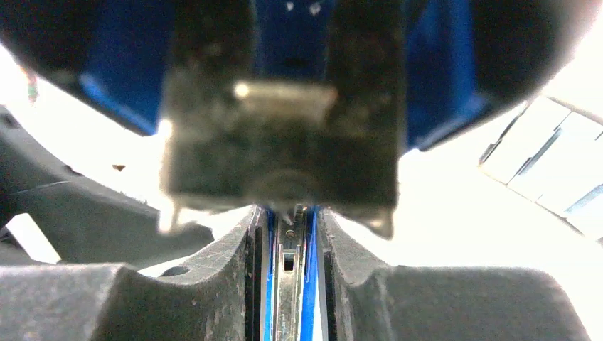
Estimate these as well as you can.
- I'd like the distance from the camera to pixel (427, 258).
- About 15.7 centimetres from the camera.
- Pixel (68, 247) is how far from pixel (492, 219)?
- The distance is about 20.9 centimetres.
- Range to pixel (44, 182)?
- 14.3 centimetres.
- Which has the larger distance to the camera, pixel (149, 306) or pixel (448, 158)?
- Pixel (448, 158) is more distant.
- dist pixel (149, 306) to pixel (448, 158)?
- I'd say 13.7 centimetres.
- Along the viewing direction, how far away is pixel (434, 181)?
- It's 14.6 centimetres away.
